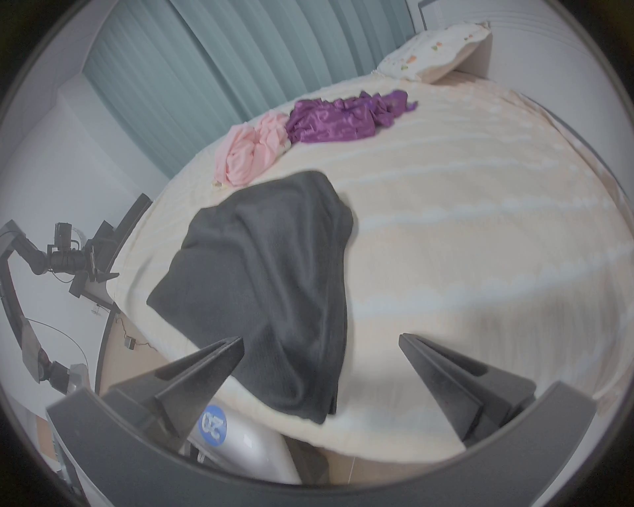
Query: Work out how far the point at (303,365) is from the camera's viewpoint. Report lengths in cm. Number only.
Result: 10.1
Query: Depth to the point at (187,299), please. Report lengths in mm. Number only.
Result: 176
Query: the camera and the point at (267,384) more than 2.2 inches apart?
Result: Yes.
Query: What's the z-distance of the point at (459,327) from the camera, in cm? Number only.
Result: 8.8
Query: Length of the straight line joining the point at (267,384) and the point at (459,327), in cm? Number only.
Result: 13.8
